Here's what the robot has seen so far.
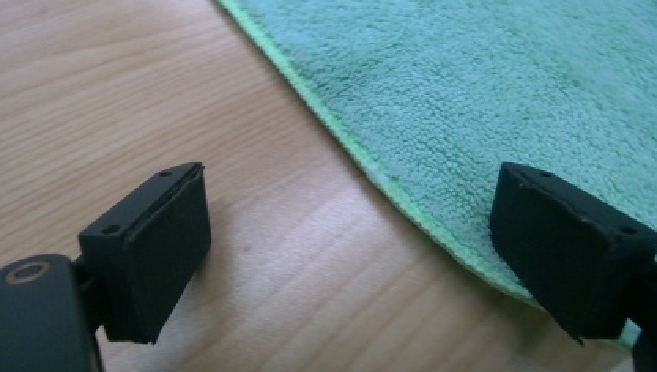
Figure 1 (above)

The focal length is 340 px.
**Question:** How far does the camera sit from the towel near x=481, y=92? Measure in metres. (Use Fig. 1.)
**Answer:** about 0.113 m

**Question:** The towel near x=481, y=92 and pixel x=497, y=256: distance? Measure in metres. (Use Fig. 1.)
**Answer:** about 0.055 m

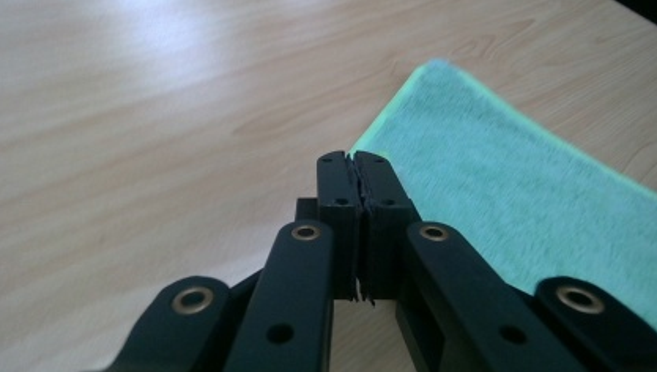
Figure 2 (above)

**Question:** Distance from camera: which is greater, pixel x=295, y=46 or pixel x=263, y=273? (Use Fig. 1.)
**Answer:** pixel x=295, y=46

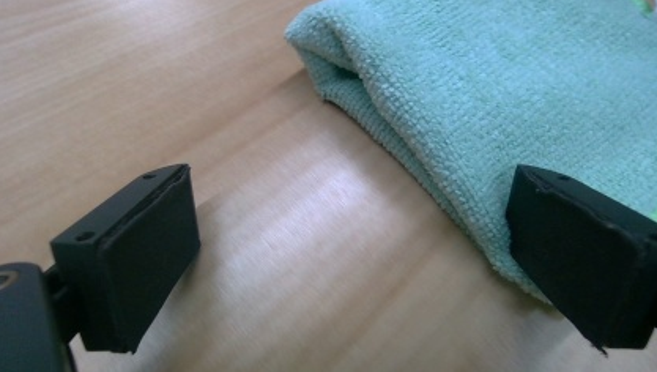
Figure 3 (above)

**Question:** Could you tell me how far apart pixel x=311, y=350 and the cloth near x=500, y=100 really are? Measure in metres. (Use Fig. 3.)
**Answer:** about 0.085 m

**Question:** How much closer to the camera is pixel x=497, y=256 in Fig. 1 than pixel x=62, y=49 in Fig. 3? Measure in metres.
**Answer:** 0.034 m

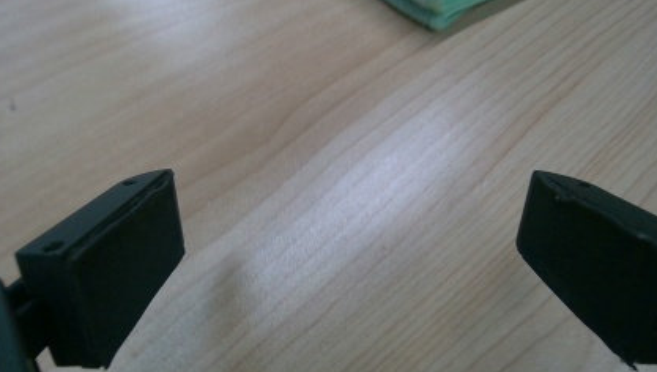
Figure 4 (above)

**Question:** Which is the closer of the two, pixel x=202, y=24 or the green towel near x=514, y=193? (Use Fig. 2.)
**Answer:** the green towel near x=514, y=193

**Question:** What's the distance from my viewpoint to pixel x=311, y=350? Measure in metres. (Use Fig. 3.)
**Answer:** about 0.088 m

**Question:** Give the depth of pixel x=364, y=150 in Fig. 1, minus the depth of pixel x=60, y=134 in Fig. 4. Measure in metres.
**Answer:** -0.032 m

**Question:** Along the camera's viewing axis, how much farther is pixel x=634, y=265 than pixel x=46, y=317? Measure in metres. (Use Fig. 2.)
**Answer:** about 0.063 m

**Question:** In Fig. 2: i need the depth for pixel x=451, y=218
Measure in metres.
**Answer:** about 0.192 m

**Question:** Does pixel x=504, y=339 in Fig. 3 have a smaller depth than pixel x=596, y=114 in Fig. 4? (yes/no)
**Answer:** yes

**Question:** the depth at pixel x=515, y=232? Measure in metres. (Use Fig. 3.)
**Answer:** about 0.086 m

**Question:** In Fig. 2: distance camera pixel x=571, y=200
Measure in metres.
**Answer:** about 0.215 m

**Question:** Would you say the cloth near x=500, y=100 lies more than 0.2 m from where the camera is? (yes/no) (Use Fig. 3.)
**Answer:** no

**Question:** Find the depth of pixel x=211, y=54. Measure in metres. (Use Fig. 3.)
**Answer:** about 0.128 m

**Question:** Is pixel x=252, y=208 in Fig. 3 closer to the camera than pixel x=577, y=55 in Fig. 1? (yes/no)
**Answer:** yes

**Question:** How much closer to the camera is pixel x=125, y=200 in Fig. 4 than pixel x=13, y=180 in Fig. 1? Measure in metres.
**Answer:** 0.038 m

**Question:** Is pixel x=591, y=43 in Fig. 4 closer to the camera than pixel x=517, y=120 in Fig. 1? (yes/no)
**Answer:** no

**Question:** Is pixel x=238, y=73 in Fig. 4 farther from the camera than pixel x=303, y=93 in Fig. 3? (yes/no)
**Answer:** yes

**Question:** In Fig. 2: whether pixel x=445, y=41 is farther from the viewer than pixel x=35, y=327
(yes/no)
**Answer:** yes

